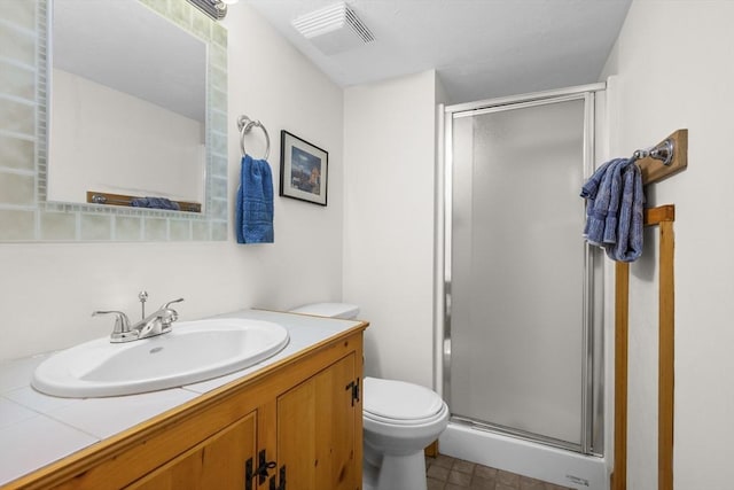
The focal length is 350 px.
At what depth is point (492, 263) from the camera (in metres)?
2.02

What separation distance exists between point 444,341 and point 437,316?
0.16m

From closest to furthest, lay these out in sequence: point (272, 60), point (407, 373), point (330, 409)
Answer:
point (330, 409), point (272, 60), point (407, 373)

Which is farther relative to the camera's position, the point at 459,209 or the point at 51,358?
the point at 459,209

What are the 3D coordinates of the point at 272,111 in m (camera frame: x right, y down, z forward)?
(-0.47, -0.65, 1.70)

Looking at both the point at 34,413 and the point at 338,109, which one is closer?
the point at 34,413

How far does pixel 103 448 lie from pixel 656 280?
1.51 meters

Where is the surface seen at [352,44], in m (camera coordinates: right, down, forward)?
(-0.07, -1.01, 1.73)

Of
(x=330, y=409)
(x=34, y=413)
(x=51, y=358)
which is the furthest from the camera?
(x=330, y=409)

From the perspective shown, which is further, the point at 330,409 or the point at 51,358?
the point at 330,409

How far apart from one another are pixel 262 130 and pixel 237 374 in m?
1.19

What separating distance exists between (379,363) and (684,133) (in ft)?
5.92

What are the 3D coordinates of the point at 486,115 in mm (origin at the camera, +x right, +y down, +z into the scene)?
(707, -765, 2037)

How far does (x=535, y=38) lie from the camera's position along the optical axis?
1759mm

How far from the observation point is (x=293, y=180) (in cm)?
182

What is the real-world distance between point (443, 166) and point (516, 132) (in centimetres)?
44

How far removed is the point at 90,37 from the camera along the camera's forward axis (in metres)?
1.02

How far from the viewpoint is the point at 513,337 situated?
1.97 m

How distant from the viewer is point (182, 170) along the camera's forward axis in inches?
49.8

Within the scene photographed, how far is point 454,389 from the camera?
2094 millimetres

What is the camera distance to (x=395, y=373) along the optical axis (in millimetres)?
2129

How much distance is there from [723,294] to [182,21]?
5.87 feet

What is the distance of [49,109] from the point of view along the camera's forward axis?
93 cm
